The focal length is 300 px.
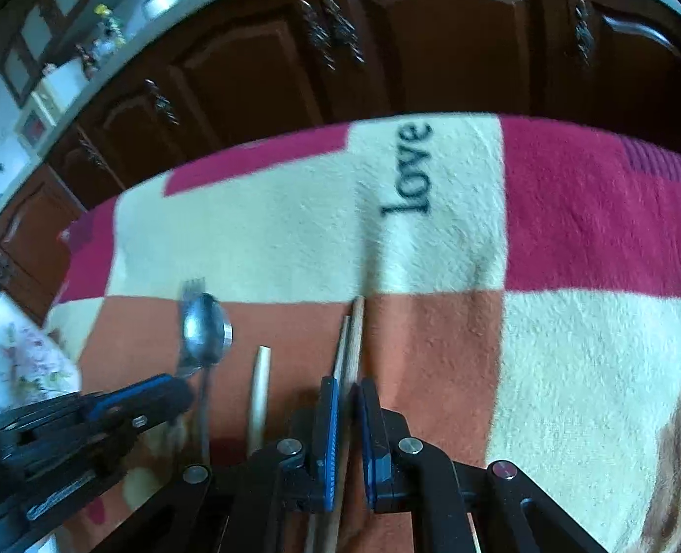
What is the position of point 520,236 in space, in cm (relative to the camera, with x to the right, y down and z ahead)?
(8.2, -2.1, 12.1)

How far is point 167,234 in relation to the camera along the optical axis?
21.2 centimetres

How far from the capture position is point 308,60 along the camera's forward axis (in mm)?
444

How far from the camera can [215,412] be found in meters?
0.138

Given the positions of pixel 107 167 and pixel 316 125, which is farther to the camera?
pixel 107 167

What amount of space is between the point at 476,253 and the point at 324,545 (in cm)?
14.0

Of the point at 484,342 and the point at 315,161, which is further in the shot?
the point at 315,161

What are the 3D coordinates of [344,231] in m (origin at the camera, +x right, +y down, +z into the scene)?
(0.002, -0.023, 0.155)

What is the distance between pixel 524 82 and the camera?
1.202 feet

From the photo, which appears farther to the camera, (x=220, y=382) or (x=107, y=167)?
(x=107, y=167)

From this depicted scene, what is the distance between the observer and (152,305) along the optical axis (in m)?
0.204

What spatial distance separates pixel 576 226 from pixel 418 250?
0.082m

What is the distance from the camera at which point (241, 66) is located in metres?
0.464

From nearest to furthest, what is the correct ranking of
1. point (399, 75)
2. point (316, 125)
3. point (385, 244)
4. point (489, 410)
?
point (489, 410) < point (385, 244) < point (399, 75) < point (316, 125)

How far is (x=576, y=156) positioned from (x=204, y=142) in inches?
28.98

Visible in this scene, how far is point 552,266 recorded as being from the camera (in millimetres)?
114

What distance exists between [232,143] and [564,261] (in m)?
0.696

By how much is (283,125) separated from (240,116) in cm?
10.1

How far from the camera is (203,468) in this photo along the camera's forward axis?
0.061 metres

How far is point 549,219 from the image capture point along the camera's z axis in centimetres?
11.7

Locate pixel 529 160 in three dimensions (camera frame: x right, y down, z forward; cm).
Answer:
(9.4, -6.1, 12.3)

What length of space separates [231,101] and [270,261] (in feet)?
1.799

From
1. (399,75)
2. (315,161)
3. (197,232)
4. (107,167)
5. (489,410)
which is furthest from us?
(107,167)
